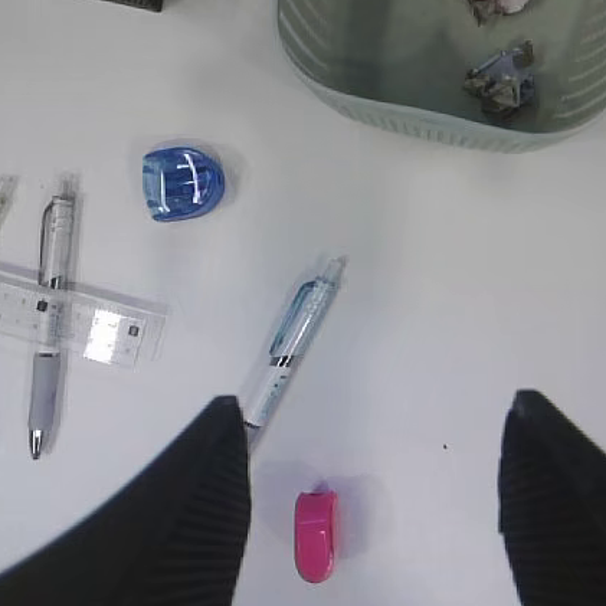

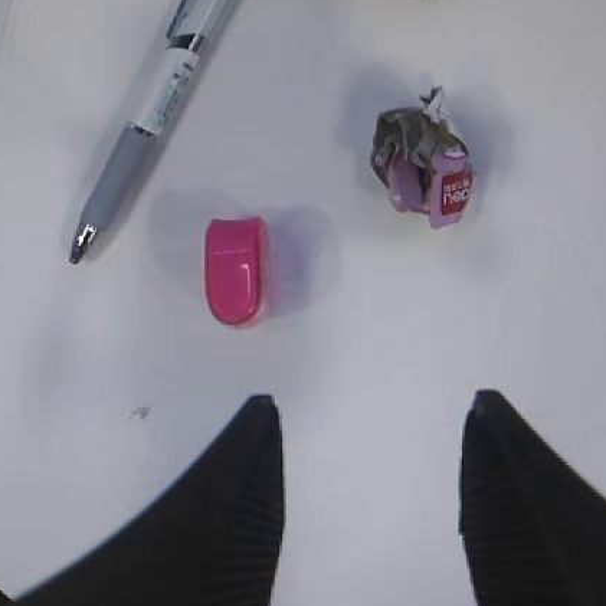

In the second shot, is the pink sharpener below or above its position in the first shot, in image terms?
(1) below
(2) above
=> 2
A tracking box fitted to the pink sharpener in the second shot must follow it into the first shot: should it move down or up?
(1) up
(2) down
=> 2
